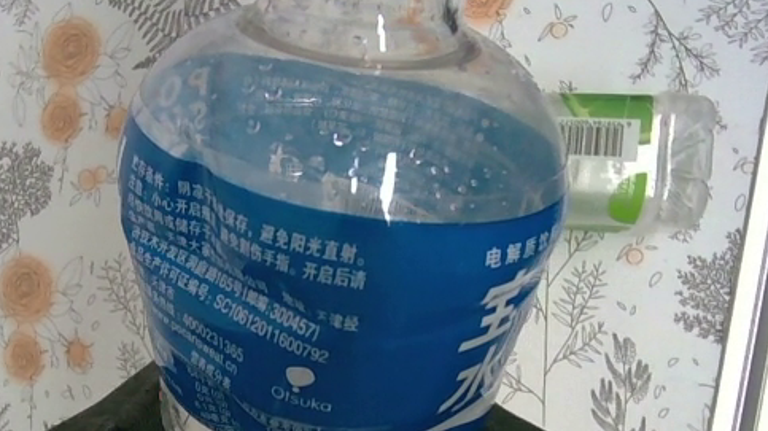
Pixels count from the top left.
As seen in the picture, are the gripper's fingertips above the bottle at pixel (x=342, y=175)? No.
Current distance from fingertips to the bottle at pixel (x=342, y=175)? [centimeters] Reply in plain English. Around 8.9 cm, I'd say.
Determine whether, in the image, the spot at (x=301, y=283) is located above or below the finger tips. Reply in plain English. The spot at (x=301, y=283) appears above the finger tips in the image.
